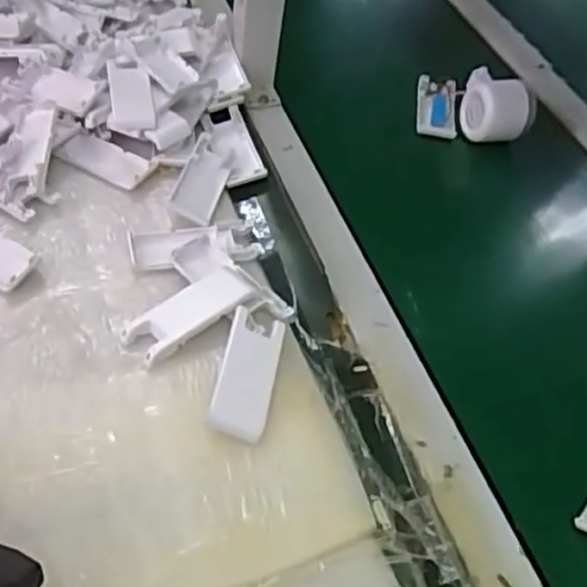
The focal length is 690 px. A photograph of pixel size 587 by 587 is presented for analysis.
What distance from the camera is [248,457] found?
434mm

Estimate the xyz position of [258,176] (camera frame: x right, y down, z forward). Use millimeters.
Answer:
(-33, -105, 634)

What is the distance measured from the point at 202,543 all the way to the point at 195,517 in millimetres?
17

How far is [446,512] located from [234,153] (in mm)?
373

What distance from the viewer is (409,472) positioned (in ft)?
1.515

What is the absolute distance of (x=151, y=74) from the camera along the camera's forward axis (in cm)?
65.5

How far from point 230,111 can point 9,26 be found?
0.817 feet

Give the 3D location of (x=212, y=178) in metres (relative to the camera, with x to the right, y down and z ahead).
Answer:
(-0.073, -0.102, 0.623)

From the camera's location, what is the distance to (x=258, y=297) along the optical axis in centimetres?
51.7

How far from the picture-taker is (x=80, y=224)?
567 millimetres

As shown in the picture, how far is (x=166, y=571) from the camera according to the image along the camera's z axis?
38.1cm

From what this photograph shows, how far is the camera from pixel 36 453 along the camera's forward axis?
1.362 feet

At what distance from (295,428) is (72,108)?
36.7 cm

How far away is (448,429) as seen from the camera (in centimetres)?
49.3

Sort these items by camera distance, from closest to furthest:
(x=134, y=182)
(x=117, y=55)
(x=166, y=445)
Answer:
1. (x=166, y=445)
2. (x=134, y=182)
3. (x=117, y=55)

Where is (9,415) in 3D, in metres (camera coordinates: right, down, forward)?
(-0.187, 0.080, 0.433)

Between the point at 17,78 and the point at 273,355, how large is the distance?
392 millimetres

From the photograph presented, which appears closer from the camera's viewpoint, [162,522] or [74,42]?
[162,522]

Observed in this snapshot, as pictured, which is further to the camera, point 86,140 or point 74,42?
point 74,42

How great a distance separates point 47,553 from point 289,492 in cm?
15.0

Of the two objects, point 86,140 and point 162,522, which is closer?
point 162,522

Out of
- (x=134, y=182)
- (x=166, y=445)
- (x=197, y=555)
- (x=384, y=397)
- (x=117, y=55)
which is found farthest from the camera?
(x=117, y=55)

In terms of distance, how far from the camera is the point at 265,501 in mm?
420
